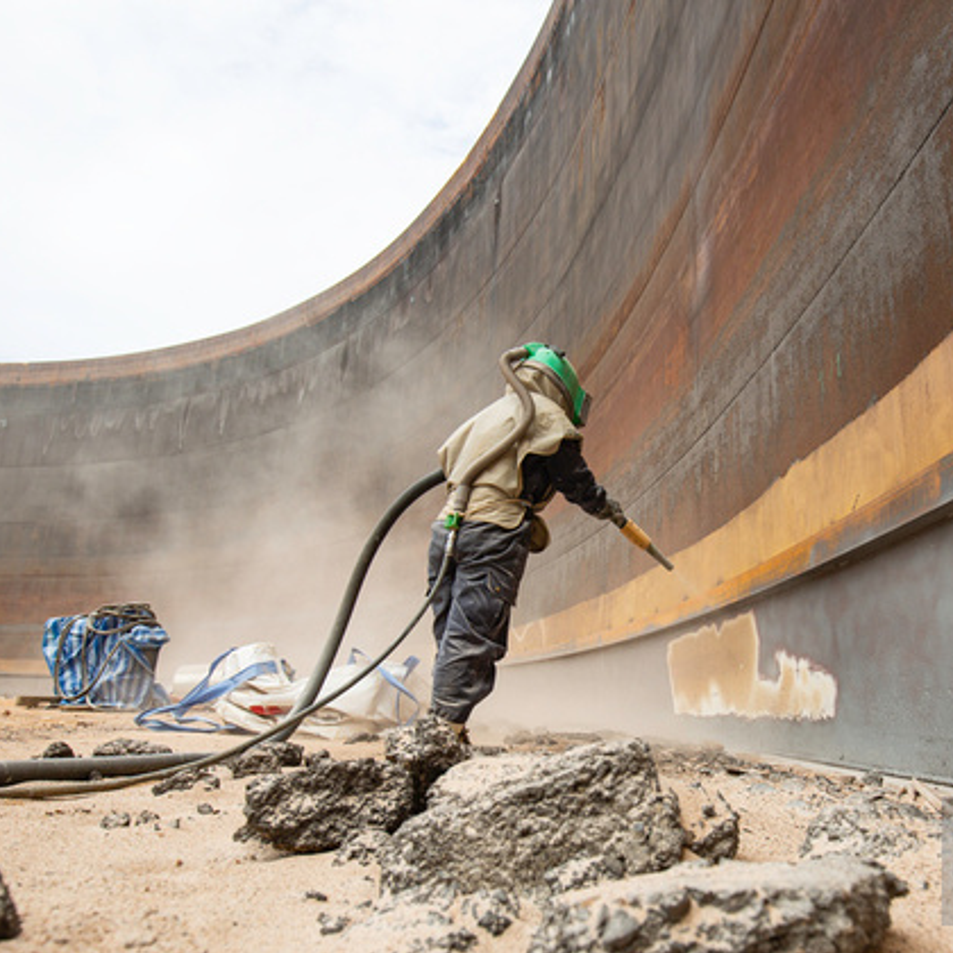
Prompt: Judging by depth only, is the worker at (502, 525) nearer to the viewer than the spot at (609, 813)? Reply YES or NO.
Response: NO

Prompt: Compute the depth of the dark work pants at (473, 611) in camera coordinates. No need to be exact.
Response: approximately 3.4 meters

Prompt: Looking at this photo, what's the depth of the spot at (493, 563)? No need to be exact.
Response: approximately 3.5 meters

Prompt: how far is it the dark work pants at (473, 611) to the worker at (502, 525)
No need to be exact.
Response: approximately 0.4 meters

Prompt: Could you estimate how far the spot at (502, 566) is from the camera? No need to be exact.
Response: approximately 3.5 meters

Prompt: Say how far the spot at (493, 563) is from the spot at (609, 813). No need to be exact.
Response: approximately 1.7 meters

